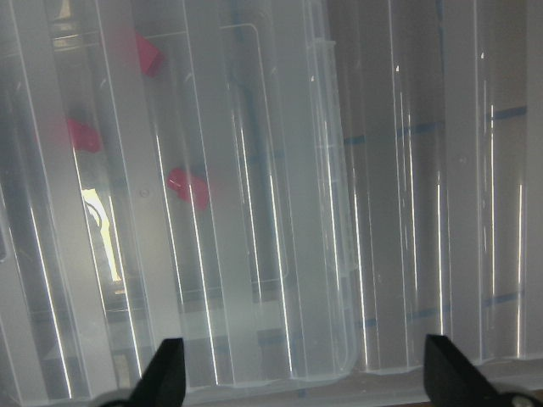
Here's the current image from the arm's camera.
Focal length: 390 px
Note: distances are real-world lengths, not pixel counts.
The straight-line distance between the spot at pixel 478,242 and the spot at pixel 180,389 is 46.9 centimetres.
The spot at pixel 458,92 lies at roughly 47.2 centimetres from the camera.
The picture puts the spot at pixel 378,248 at a depth of 50.0 centimetres.
